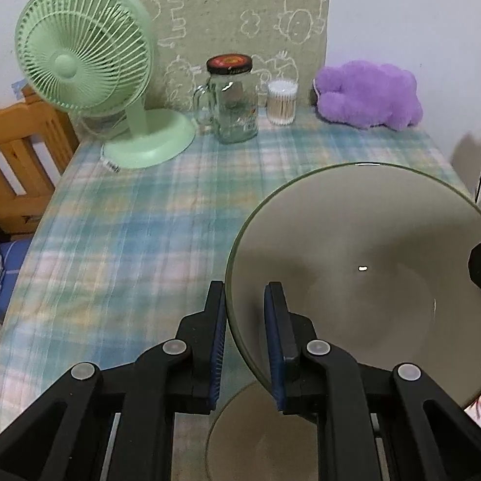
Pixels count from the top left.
(1) If this photo were placed immediately to the left of another photo, would the green fan be closer to the join than to this photo's outer edge?
Solution: no
(2) Which way should the green fan be pushed to move it toward the middle of the photo, right or left?
Solution: right
(3) If the goal is to get the purple plush toy farther from the photo's vertical midline, should I tap its left or right side?
Solution: left
(4) Would the claim that the cotton swab tub at column 282, row 103 is larger than the purple plush toy be incorrect for the real objects?
Solution: yes
(5) To centre the purple plush toy in the frame, would a left or right pan of the camera help?
Solution: right
